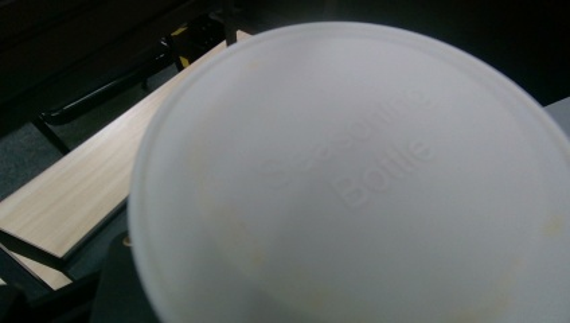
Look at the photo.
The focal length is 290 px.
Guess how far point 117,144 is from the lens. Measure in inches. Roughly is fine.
Point 117,144 is at a depth of 15 in.
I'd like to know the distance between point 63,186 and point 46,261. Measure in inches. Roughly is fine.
The 3D distance between point 63,186 and point 46,261 comes to 4 in.
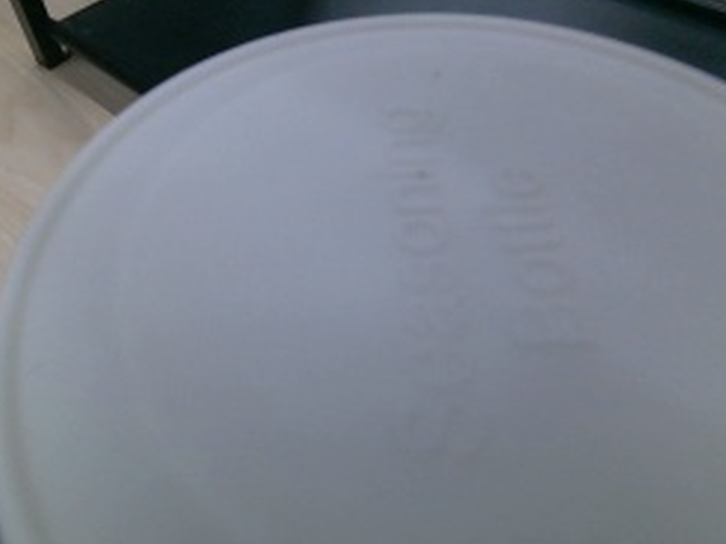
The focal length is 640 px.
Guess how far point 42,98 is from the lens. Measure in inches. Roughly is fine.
Point 42,98 is at a depth of 10 in.
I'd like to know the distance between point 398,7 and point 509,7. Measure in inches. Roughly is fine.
The 3D distance between point 398,7 and point 509,7 comes to 2 in.
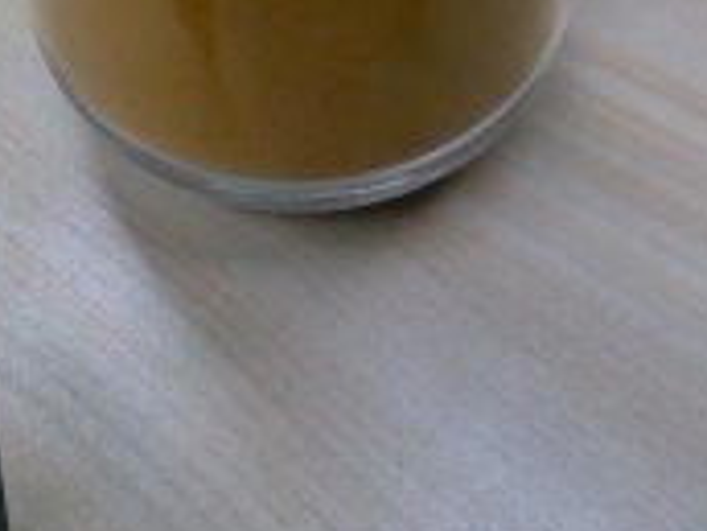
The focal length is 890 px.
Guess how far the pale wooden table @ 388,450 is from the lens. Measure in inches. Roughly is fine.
The pale wooden table @ 388,450 is at a depth of 5 in.
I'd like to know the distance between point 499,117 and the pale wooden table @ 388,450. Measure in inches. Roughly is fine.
The 3D distance between point 499,117 and the pale wooden table @ 388,450 comes to 2 in.
